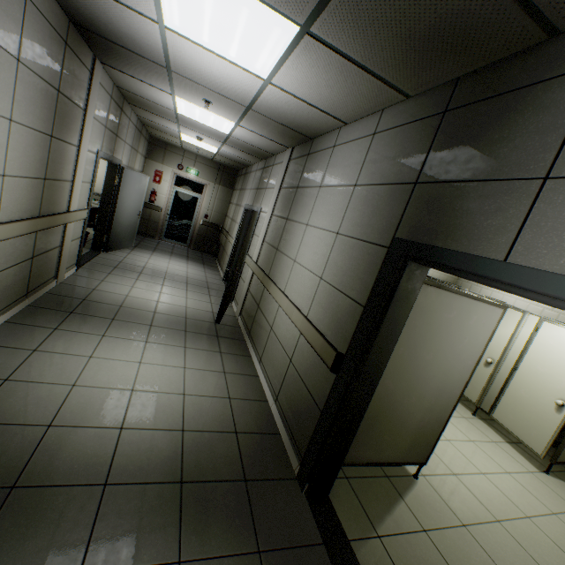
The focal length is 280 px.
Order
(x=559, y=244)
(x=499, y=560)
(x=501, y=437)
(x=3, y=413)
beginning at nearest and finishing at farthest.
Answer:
1. (x=559, y=244)
2. (x=3, y=413)
3. (x=499, y=560)
4. (x=501, y=437)

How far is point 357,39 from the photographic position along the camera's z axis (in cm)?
184

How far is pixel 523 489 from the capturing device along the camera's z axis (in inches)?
132

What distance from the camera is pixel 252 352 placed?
4.27 meters

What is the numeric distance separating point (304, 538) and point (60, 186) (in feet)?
15.5

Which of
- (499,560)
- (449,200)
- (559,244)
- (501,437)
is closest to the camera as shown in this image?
(559,244)

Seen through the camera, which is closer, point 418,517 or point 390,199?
point 390,199

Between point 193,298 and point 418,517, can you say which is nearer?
point 418,517

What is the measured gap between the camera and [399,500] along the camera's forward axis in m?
2.60

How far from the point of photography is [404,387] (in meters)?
2.48

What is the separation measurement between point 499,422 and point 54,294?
7.06 m

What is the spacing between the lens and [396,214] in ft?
6.98

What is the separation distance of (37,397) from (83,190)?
11.5 feet

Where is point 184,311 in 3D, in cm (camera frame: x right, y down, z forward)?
(-175, 52, 508)

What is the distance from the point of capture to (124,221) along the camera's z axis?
7.18 m

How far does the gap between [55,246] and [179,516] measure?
13.0 feet

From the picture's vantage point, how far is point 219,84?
129 inches

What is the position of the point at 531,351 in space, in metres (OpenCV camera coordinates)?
(3.80, 1.06, 4.32)

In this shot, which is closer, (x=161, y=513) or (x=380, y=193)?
(x=161, y=513)

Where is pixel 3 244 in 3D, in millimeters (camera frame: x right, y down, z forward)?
(-2806, -378, 2846)

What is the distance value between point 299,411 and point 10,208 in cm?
348

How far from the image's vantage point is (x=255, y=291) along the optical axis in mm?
4945

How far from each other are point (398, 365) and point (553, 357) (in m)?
3.33
